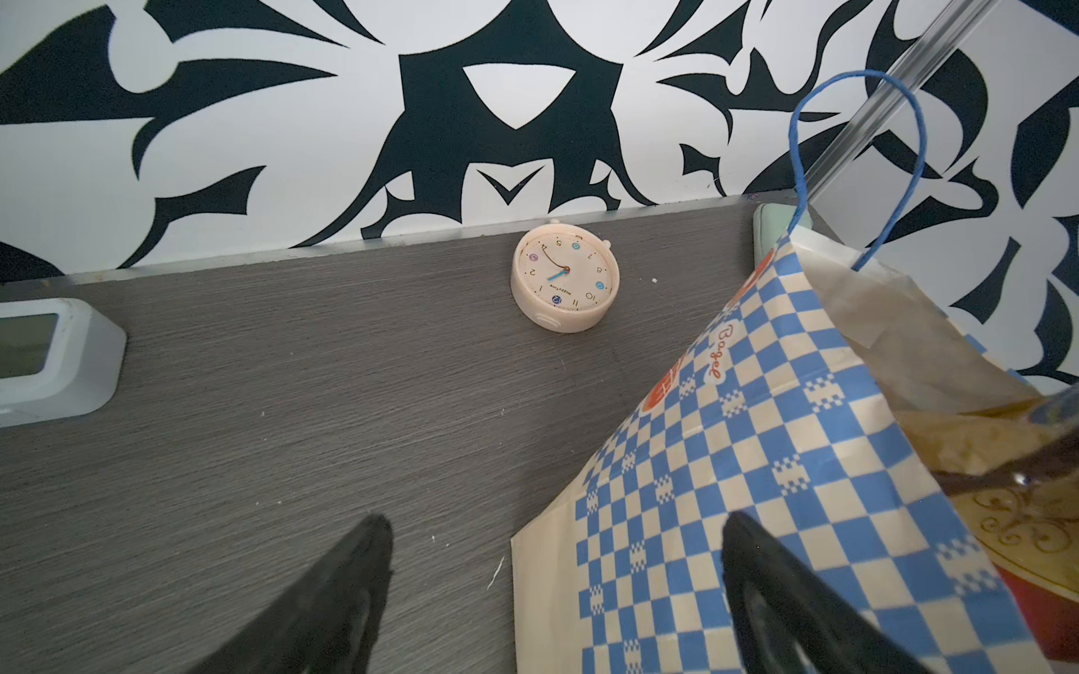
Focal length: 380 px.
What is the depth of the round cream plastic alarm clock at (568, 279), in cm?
42.6
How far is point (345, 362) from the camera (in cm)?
35.7
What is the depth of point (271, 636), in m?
0.061
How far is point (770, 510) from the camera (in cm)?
15.1
